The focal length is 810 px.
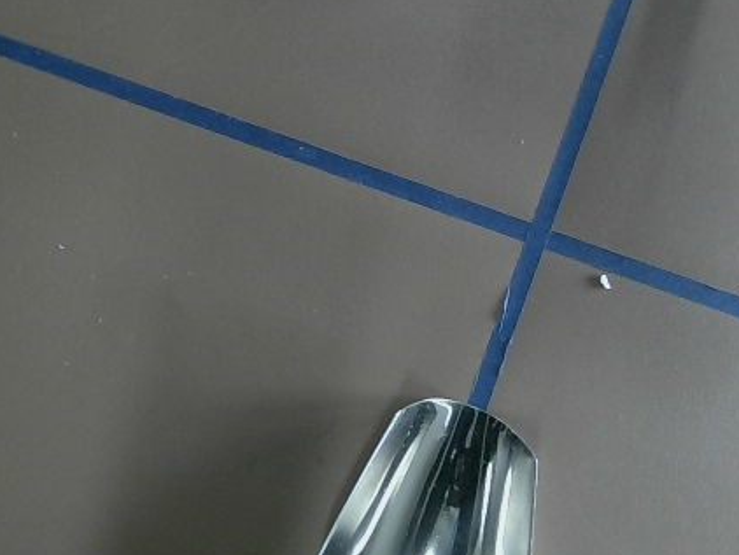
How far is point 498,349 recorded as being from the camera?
391 millimetres

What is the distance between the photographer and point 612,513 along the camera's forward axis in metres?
0.382

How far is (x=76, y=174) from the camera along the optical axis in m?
0.406

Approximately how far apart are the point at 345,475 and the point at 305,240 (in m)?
0.116

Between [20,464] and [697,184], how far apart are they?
356mm

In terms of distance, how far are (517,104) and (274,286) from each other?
150 millimetres

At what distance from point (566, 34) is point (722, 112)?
3.43 inches

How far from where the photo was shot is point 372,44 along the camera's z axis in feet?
1.340

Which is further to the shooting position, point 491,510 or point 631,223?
point 631,223

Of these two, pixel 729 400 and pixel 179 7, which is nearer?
pixel 729 400

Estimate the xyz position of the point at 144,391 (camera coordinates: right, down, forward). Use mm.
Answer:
(-108, 55, 394)

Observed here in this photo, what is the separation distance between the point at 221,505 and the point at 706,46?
0.329m

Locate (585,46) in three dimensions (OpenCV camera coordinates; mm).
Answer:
(108, -115, 405)

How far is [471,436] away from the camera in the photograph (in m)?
0.376

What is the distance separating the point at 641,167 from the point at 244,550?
26.9 centimetres

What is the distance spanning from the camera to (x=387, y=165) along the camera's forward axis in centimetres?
40.2

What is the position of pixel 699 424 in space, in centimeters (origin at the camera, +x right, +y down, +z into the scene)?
(16.1, 7.2, 38.5)

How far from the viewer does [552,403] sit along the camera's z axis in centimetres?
38.8

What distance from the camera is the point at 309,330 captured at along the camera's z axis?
1.295 ft

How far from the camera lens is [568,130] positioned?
1.317ft

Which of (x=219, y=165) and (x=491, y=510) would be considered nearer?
(x=491, y=510)
